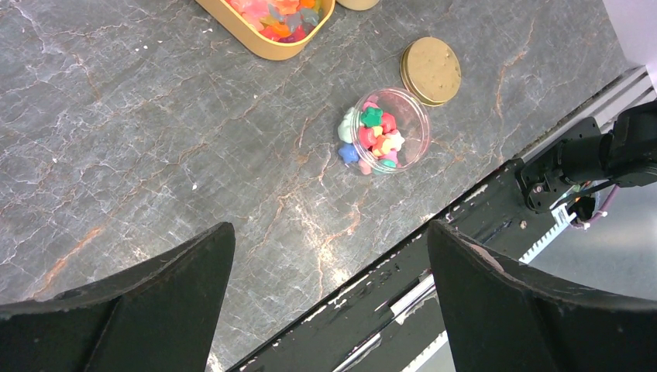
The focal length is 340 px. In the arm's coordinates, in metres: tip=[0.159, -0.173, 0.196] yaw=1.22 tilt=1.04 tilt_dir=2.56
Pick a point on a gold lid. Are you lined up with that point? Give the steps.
Gold lid: at (430, 66)
Spot straight below the gripper: (260, 226)
Offset right in the image ≈ 0.197 m
Offset up in the image ≈ 0.191 m
Image right, in the arm's axes = (cos(yaw), sin(yaw)) = (cos(1.22), sin(1.22)) = (0.344, 0.939)
Image up, in the arm's axes = (-sin(yaw), cos(yaw)) = (-0.939, 0.344)
Move = offset right * image right + offset up * image up = 0.197 * (0.344, 0.939) + 0.191 * (-0.939, 0.344) = (-0.112, 0.251) m
New position = tip + move = (0.159, -0.173) + (-0.112, 0.251) = (0.047, 0.078) m
Distance to move = sqrt((-0.112)^2 + 0.251^2) = 0.275 m
Lined up (within 0.02 m)? 0.275 >= 0.02, so no
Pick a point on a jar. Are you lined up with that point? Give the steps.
Jar: at (395, 101)
Spot straight below the gripper: (260, 226)
Offset right in the image ≈ 0.132 m
Offset up in the image ≈ 0.130 m
Image right, in the arm's axes = (cos(yaw), sin(yaw)) = (cos(1.22), sin(1.22)) = (0.344, 0.939)
Image up, in the arm's axes = (-sin(yaw), cos(yaw)) = (-0.939, 0.344)
Move = offset right * image right + offset up * image up = 0.132 * (0.344, 0.939) + 0.130 * (-0.939, 0.344) = (-0.077, 0.169) m
New position = tip + move = (0.159, -0.173) + (-0.077, 0.169) = (0.082, -0.004) m
Distance to move = sqrt((-0.077)^2 + 0.169^2) = 0.186 m
Lined up (within 0.02 m)? 0.186 >= 0.02, so no
